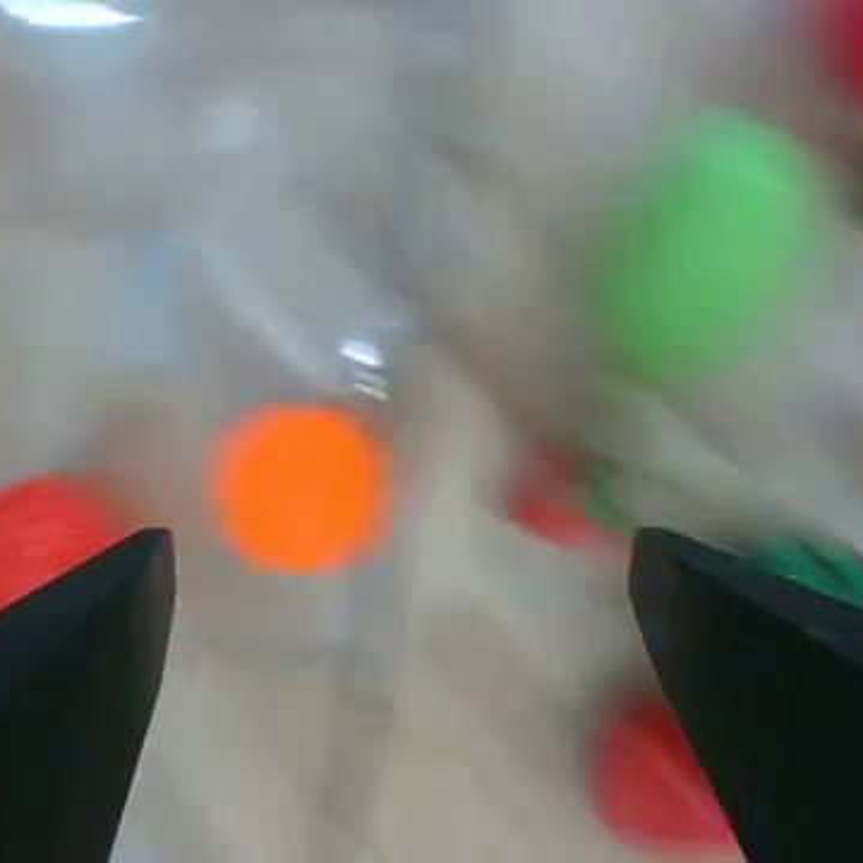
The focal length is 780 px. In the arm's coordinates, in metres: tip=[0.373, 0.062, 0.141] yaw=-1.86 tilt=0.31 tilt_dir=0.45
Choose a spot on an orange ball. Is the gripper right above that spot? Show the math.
Orange ball: pixel (298, 490)
Spot straight below the gripper: (482, 423)
Offset right in the picture ≈ -0.051 m
Offset up in the picture ≈ -0.016 m
Picture right, in the arm's axes = (cos(yaw), sin(yaw)) = (cos(-1.86), sin(-1.86)) = (-0.285, -0.958)
Picture up, in the arm's axes = (-sin(yaw), cos(yaw)) = (0.958, -0.285)
Move = offset right · picture right + offset up · picture up = -0.051 · (-0.285, -0.958) + (-0.016) · (0.958, -0.285) = (-0.001, 0.053) m
Goal = tip + move = (0.373, 0.062) + (-0.001, 0.053) = (0.372, 0.115) m
Distance to move = √((-0.001)² + 0.053²) = 0.053 m
Lined up (within 0.02 m)? 0.053 ≥ 0.02, so no
